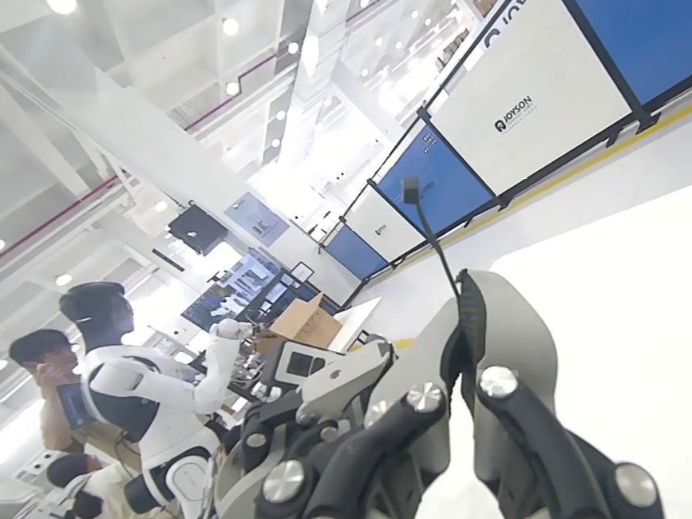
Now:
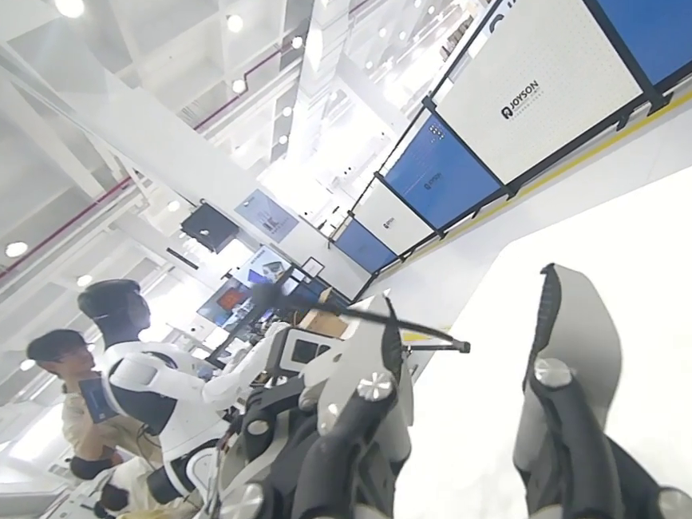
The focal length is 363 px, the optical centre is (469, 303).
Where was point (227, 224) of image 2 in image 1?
[216, 227]
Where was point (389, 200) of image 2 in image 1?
[382, 207]
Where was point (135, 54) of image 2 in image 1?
[127, 53]
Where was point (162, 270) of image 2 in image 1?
[146, 271]
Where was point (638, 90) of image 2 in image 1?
[627, 109]
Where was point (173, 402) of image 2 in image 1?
[155, 407]
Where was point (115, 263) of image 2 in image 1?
[97, 262]
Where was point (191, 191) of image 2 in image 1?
[179, 192]
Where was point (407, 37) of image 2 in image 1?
[403, 47]
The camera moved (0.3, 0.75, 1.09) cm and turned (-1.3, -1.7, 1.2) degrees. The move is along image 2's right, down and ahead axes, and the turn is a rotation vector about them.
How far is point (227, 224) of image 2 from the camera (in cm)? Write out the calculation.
Same point in image 1: (216, 227)
Lens distortion: too large to triangulate
Depth: about 486.2 cm
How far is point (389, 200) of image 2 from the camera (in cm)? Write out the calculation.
Same point in image 1: (382, 207)
Lens distortion: small
With the camera's turn undone = (382, 207) rotated by (1.3, 1.7, -1.2) degrees = (391, 201)
Disparity in x = 391 - 389 = 2 px, too small to triangulate
Depth: about 401.4 cm
